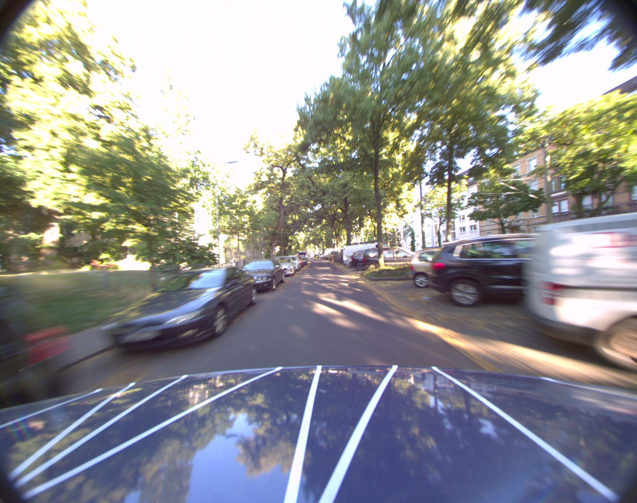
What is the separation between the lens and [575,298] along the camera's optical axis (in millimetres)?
2672

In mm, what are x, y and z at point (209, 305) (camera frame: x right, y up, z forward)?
(-2127, -996, 4304)

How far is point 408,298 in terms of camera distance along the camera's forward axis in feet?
24.2

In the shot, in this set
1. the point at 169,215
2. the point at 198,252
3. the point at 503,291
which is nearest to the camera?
the point at 503,291

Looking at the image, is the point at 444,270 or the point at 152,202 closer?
the point at 444,270

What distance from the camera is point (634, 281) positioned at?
2.39 m

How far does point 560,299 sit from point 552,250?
608 mm

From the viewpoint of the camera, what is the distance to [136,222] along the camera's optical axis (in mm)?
7943

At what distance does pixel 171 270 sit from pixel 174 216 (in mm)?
8724

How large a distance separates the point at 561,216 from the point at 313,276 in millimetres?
38117

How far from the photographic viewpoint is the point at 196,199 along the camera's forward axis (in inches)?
411

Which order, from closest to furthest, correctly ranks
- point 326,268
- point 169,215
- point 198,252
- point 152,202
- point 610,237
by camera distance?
point 610,237, point 169,215, point 152,202, point 198,252, point 326,268

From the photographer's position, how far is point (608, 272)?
99.2 inches

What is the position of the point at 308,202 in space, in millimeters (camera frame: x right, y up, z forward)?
(-1211, 5373, 23290)

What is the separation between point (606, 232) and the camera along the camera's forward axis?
2638 mm

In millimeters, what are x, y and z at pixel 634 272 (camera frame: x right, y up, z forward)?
(3371, -201, 2395)

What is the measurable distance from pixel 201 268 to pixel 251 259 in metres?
13.4

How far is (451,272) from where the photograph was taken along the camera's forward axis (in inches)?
224

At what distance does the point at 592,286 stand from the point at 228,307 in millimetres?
5736

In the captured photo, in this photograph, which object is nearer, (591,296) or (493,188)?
(591,296)

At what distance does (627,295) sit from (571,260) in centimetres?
54

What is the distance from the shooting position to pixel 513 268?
193 inches
